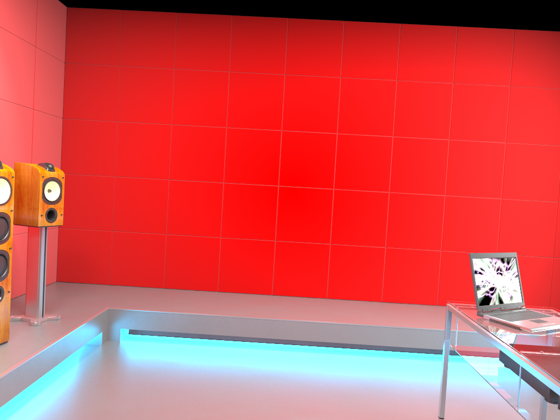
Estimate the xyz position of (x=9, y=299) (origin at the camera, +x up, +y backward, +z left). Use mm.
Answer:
(-513, -2783, 1552)

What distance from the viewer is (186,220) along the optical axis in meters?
4.42

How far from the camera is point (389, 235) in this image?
14.4 feet

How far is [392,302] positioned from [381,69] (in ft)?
6.88

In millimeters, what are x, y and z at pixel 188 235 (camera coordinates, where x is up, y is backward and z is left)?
(-237, -4432, 832)

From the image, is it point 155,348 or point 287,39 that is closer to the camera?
point 155,348

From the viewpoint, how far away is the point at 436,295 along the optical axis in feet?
14.4

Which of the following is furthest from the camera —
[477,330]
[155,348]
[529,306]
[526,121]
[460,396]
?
[526,121]

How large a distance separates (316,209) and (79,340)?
7.27ft

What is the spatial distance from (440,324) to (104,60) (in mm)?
3656

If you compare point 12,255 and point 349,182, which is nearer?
point 12,255

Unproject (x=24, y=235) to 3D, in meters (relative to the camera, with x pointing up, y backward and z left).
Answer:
(-0.21, -3.90, 2.05)

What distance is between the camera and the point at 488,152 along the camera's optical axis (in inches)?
170

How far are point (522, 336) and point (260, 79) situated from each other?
315 centimetres

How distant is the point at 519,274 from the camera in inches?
94.5

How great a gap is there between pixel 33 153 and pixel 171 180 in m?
1.14

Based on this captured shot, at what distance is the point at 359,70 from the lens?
4.33 meters

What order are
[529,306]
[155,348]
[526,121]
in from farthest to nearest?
[526,121], [155,348], [529,306]

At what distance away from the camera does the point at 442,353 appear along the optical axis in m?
3.81

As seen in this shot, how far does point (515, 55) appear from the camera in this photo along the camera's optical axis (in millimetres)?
4287

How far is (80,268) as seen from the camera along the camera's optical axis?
4467 mm

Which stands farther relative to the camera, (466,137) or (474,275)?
(466,137)

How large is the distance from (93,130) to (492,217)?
3.69 metres
